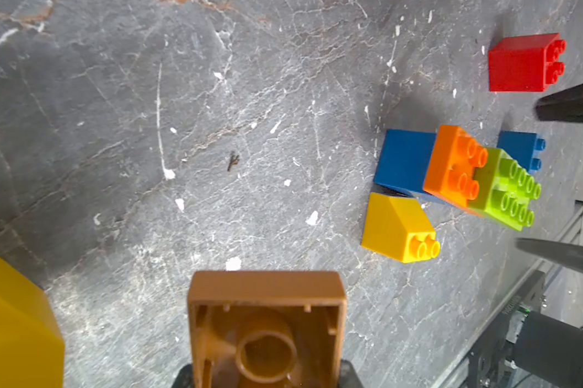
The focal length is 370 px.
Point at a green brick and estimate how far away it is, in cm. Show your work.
Position in the image: (511, 188)
Edges: (493, 218), (519, 165)
Span in the image = √((519 - 493)² + (218 - 165)²) = 59 px
Physical span ≈ 3.1 cm
Depth = focal length · physical span / span in the image = 370 · 3.1 / 59 = 19.4 cm
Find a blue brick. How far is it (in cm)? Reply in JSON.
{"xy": [522, 144], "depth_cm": 31.8}
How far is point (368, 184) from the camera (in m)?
0.216
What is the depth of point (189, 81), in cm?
13.5
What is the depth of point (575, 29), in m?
0.428
